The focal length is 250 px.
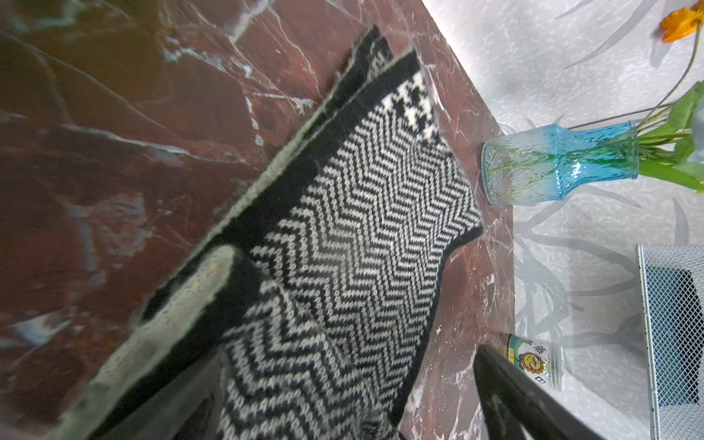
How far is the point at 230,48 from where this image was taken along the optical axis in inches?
5.72

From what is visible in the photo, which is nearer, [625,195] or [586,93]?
[586,93]

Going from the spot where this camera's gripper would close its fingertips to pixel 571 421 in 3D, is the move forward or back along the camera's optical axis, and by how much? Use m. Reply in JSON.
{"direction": "back", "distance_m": 0.036}

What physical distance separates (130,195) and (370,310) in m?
0.164

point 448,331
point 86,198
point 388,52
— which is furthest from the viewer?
point 448,331

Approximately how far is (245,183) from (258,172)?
0.011 metres

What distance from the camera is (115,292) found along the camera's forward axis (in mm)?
105

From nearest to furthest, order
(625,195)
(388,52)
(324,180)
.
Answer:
(324,180) < (388,52) < (625,195)

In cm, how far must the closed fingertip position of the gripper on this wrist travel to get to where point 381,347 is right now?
12.3

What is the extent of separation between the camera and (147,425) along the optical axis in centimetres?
6.1

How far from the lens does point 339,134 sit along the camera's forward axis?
17.8 cm

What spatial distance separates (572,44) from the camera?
414 mm

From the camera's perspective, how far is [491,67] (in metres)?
0.470

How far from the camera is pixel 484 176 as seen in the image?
45.9cm

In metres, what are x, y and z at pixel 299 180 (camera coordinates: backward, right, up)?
(-0.158, -0.033, 0.023)

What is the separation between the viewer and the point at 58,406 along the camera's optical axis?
0.302 ft

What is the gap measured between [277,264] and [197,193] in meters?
0.056

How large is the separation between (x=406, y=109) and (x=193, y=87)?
0.168m

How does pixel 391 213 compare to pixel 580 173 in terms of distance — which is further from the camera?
pixel 580 173

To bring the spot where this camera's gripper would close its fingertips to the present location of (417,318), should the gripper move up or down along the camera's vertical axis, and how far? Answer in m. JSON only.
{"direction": "down", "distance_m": 0.039}

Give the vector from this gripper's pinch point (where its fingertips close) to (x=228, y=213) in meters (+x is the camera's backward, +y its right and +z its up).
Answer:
(-0.044, -0.069, 0.053)

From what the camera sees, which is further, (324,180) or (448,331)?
(448,331)

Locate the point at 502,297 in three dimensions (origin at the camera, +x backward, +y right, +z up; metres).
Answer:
(-0.522, 0.321, -0.155)

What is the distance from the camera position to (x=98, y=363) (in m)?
0.100

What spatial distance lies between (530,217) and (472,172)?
384mm

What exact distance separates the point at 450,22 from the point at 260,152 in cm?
40.4

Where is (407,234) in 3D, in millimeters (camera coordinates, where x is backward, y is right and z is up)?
(-225, 52, -14)
